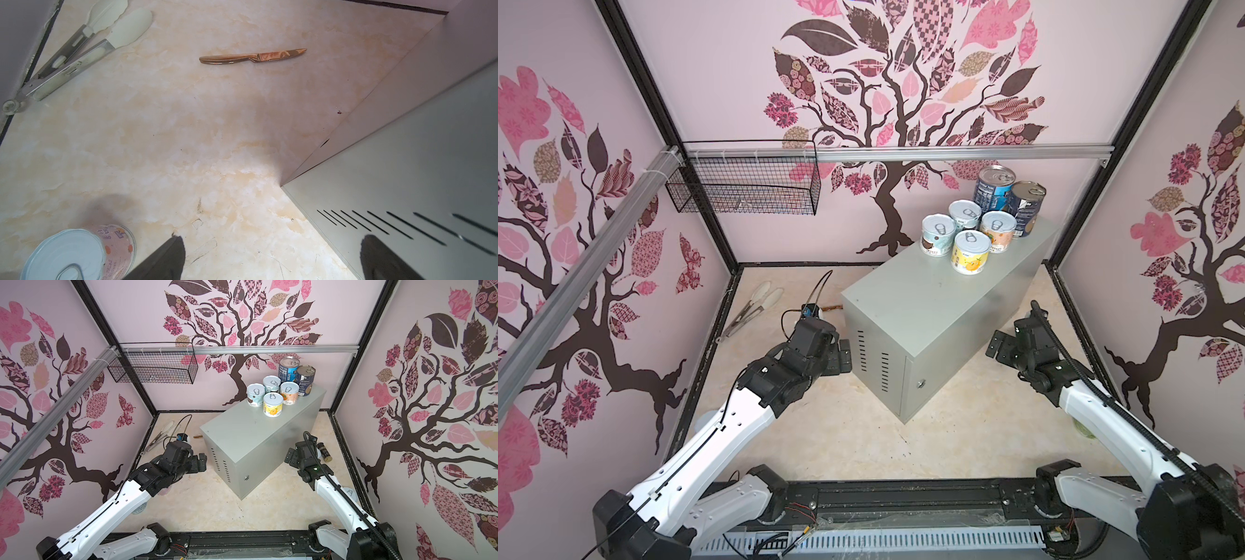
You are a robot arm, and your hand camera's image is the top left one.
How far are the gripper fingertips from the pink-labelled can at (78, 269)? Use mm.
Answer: 235 mm
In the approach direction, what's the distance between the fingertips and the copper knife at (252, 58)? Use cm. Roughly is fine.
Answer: 34 cm
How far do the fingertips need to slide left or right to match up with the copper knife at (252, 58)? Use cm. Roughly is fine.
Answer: Left 3 cm
